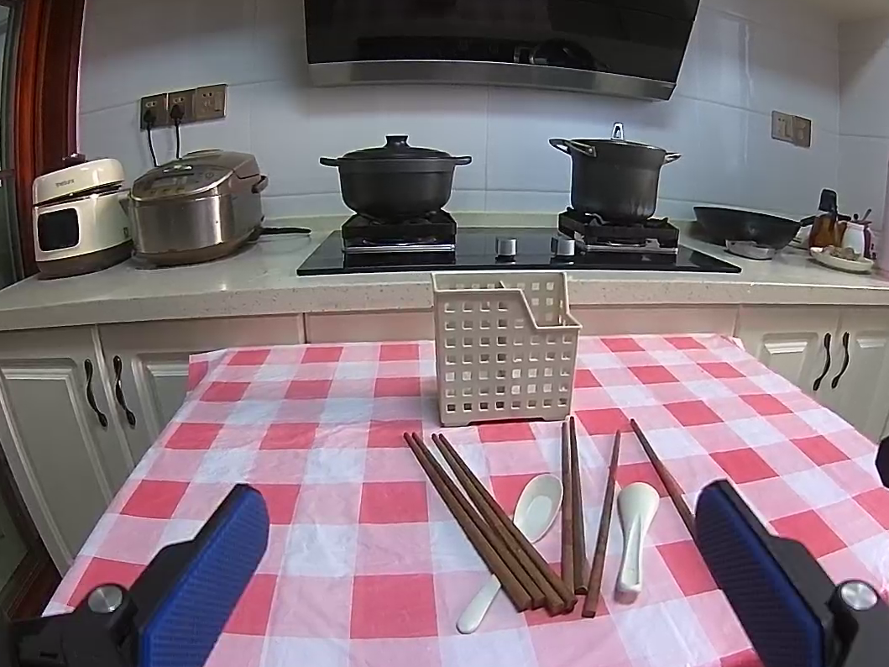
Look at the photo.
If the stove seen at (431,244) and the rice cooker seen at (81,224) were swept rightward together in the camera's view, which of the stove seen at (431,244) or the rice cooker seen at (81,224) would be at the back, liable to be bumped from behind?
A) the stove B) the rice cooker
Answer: B
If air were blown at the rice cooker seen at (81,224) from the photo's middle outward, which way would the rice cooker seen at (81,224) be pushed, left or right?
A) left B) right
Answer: A
